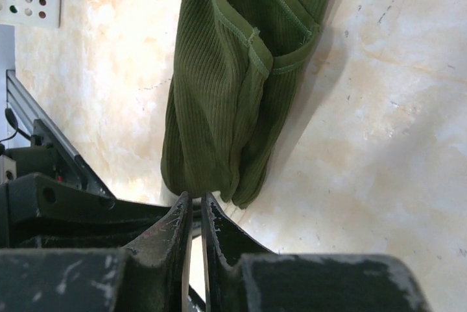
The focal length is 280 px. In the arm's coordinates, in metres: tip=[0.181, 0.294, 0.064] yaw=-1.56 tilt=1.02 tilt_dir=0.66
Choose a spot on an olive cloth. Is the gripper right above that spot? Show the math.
Olive cloth: pixel (245, 40)
Spot straight below the gripper: (235, 186)
Offset right in the picture ≈ 0.023 m
Offset up in the picture ≈ 0.078 m
Picture right, in the arm's axes = (cos(yaw), sin(yaw)) = (cos(-1.56), sin(-1.56)) = (0.011, -1.000)
Picture up, in the arm's axes = (-sin(yaw), cos(yaw)) = (1.000, 0.011)
Move = offset right · picture right + offset up · picture up = 0.023 · (0.011, -1.000) + 0.078 · (1.000, 0.011) = (0.078, -0.022) m
Goal = tip + move = (0.181, 0.294) + (0.078, -0.022) = (0.259, 0.272) m
Length of the move = √(0.078² + (-0.022)²) = 0.081 m
Lined up (within 0.02 m)? 0.081 ≥ 0.02, so no
